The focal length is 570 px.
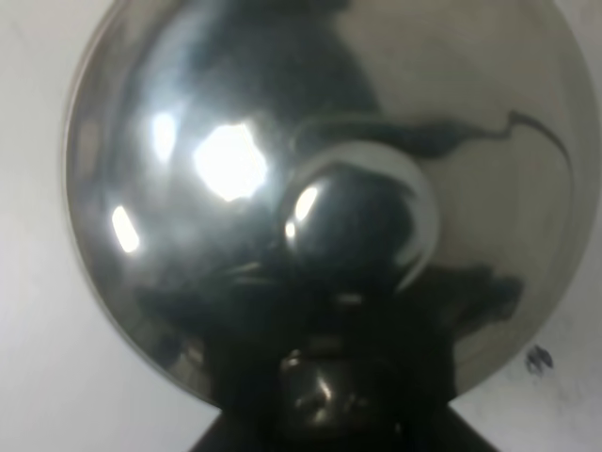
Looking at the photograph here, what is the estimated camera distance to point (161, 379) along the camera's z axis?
0.222 metres

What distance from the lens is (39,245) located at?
21.5cm

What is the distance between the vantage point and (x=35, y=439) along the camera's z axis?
0.728 ft

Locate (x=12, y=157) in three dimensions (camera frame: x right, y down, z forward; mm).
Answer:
(-106, -25, 211)

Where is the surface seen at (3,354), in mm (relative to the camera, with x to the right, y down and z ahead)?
(-113, 48, 218)

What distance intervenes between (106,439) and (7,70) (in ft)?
0.467

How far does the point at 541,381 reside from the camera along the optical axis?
0.752 ft

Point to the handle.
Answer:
(359,224)

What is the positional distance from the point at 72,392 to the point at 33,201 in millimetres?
74

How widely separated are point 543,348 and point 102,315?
6.75 inches

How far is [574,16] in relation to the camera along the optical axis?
0.215 metres

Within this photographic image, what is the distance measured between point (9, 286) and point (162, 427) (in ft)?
0.258

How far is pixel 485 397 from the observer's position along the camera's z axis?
229 mm

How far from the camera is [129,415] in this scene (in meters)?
0.223

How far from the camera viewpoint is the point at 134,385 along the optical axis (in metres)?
0.222
